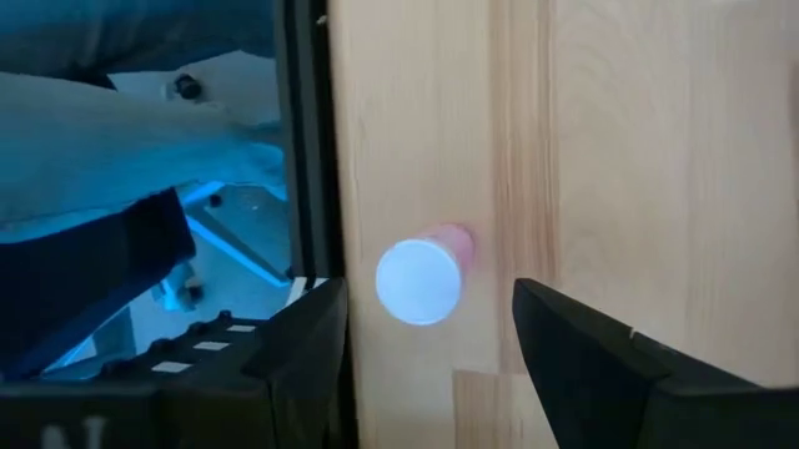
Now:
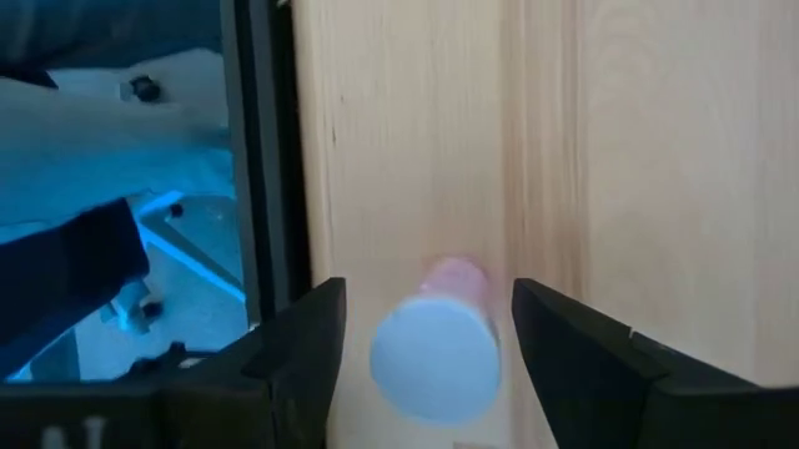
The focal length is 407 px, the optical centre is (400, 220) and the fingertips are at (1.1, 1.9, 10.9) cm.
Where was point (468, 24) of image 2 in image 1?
[464, 37]
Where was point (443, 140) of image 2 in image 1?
[445, 131]
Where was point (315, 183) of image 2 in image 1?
[345, 167]
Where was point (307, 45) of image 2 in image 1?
[340, 56]
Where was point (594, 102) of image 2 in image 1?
[563, 98]
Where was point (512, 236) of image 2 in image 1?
[499, 209]
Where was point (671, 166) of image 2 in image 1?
[622, 153]
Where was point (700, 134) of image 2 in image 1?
[645, 127]
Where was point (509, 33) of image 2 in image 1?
[497, 43]
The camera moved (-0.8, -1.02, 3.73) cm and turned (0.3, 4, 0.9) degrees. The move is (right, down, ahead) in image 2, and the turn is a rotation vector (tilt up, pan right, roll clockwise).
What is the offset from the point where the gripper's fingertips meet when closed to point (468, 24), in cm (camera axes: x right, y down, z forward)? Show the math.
Match in image 1: (464, 37)
Lens distortion: small
With the camera's turn undone = (464, 37) rotated by (-0.3, -4, -0.9) degrees = (432, 40)
Disparity in x = 432 − 468 = -36 px
Pixels from centre = 432 − 400 = 32 px
Depth = (focal length × move right − pixels from centre × move ahead) ÷ disparity = (407 × (-0.8) − 32 × 3.73) ÷ (-36) = (-325.6 − 119.36) ÷ (-36) = -444.96 ÷ (-36) = 12.4 cm
Right of the camera = (x − centre x) × depth ÷ focal length = (468 − 400) × 12.4 ÷ 407 = 2.1 cm
Down from the camera = (y − centre y) × depth ÷ focal length = (24 − 220) × 12.4 ÷ 407 = -6.0 cm
Offset = (right, down, depth) − fingertips = (2.1, -6.0, 12.4) − (1.1, 1.9, 10.9) = (1.0, -7.9, 1.5) cm
Would closing now pinch that exact spot? no
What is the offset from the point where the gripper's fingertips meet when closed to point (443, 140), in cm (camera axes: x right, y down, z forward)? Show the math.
Match in image 1: (445, 131)
Lens distortion: small
With the camera's turn undone = (445, 131) rotated by (-0.3, -4, -0.9) degrees = (415, 133)
Disparity in x = 415 − 443 = -28 px
Pixels from centre = 415 − 400 = 15 px
Depth = (focal length × move right − pixels from centre × move ahead) ÷ disparity = (407 × (-0.8) − 15 × 3.73) ÷ (-28) = (-325.6 − 55.95) ÷ (-28) = -381.55 ÷ (-28) = 13.6 cm
Right of the camera = (x − centre x) × depth ÷ focal length = (443 − 400) × 13.6 ÷ 407 = 1.4 cm
Down from the camera = (y − centre y) × depth ÷ focal length = (140 − 220) × 13.6 ÷ 407 = -2.7 cm
Offset = (right, down, depth) − fingertips = (1.4, -2.7, 13.6) − (1.1, 1.9, 10.9) = (0.3, -4.6, 2.7) cm
Would closing now pinch that exact spot? no
